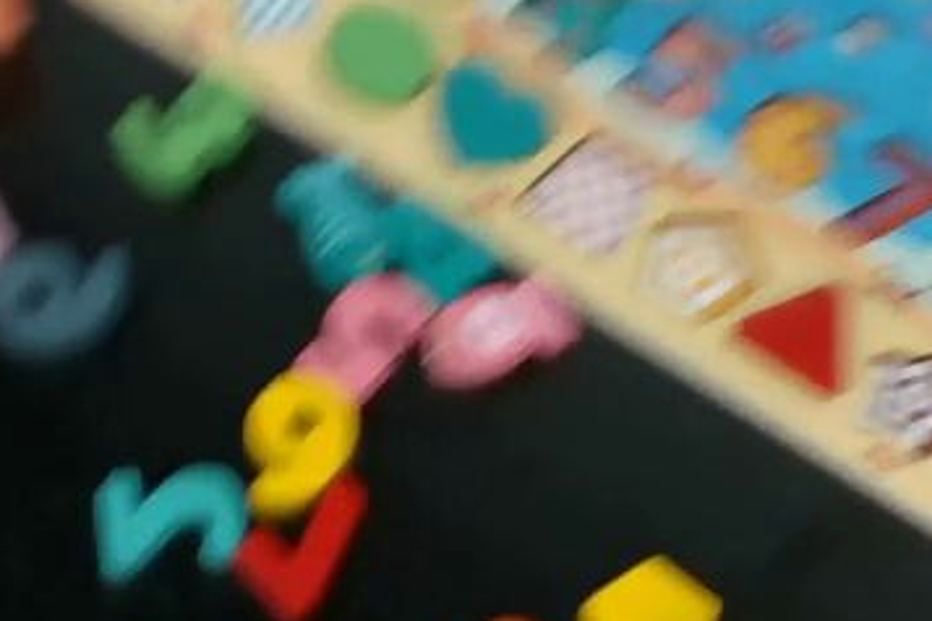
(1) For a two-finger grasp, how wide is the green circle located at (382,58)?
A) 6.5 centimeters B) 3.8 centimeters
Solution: B) 3.8 centimeters
